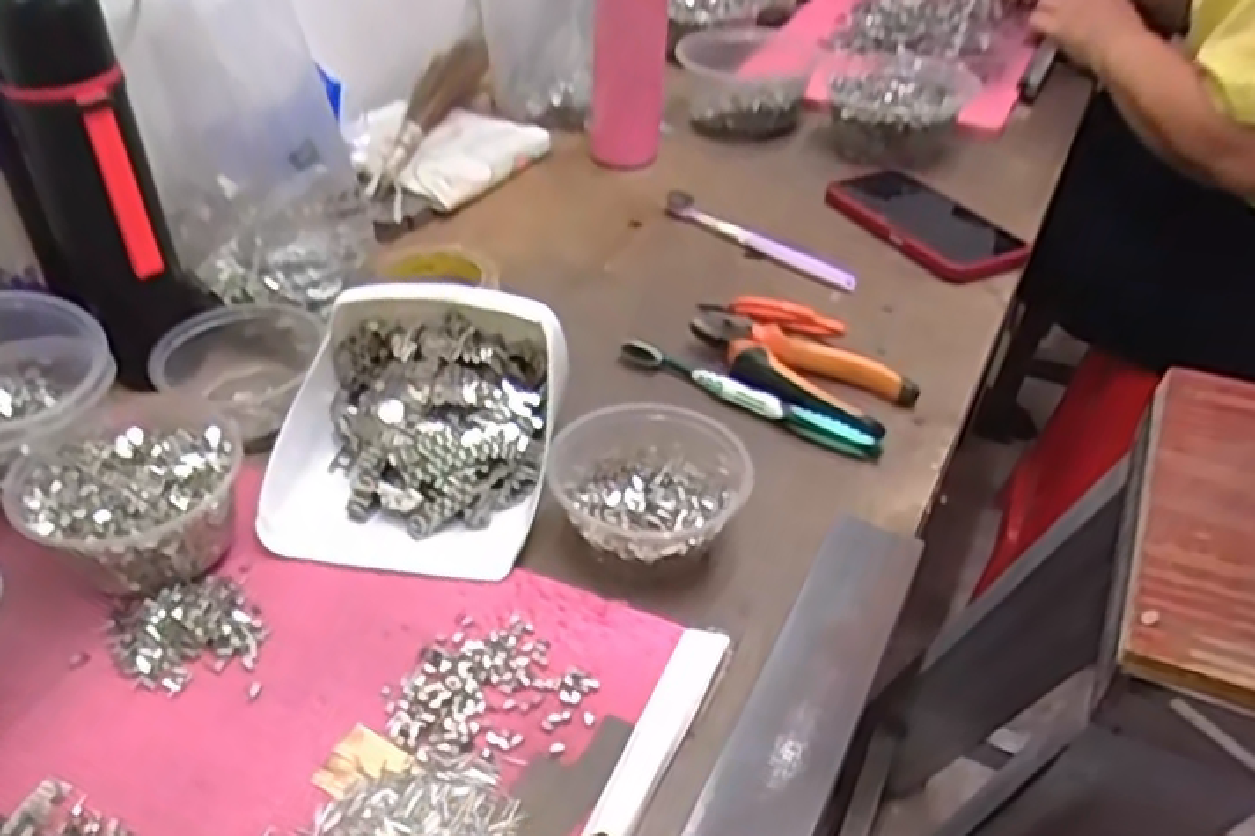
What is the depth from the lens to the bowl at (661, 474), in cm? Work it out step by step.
Edge pixels: (547, 484), (753, 484)
Real span across the view ≈ 11.3 cm
Span in pixels = 753 − 547 = 206 px
Focal length ≈ 1010 px
Distance = focal length × real span ÷ span in pixels = 1010 × 11.3 ÷ 206 = 55.4 cm
